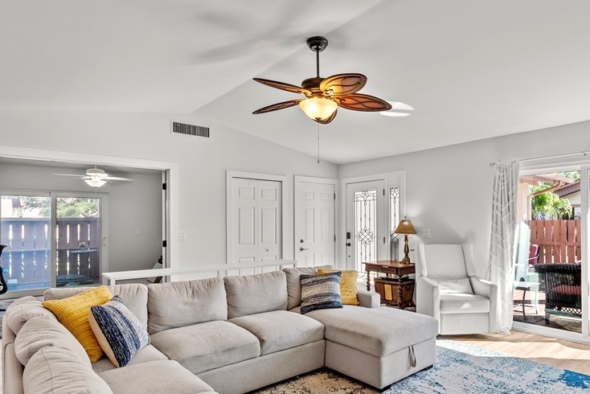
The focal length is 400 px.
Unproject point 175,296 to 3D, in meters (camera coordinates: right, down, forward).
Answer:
(-0.93, 0.79, 3.22)

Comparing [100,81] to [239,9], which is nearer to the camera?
[239,9]

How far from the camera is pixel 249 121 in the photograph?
5.34m

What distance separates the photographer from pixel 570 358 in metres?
3.39

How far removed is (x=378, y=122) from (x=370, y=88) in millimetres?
1070

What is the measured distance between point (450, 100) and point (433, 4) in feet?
5.20

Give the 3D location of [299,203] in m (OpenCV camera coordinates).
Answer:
(0.10, 0.10, 6.29)

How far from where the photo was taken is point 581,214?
12.8ft

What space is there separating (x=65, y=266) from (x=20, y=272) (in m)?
0.65

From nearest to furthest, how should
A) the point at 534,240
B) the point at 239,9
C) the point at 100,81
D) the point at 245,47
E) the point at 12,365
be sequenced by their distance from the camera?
the point at 12,365 < the point at 239,9 < the point at 245,47 < the point at 100,81 < the point at 534,240

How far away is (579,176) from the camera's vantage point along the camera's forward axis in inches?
155

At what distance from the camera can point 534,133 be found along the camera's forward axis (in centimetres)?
427

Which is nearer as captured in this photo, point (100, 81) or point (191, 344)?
point (191, 344)

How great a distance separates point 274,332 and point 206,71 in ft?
7.47

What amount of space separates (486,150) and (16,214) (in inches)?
294

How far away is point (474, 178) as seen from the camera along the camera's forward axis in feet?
15.9

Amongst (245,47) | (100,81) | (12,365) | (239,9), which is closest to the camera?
(12,365)

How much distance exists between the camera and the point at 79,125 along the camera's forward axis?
4585mm

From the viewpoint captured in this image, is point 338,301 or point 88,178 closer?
point 338,301

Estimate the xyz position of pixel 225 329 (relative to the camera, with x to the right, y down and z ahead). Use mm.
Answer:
(-511, 1005, 3028)

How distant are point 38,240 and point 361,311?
6.33m

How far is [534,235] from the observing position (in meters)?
4.32

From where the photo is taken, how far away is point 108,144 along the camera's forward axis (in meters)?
4.74
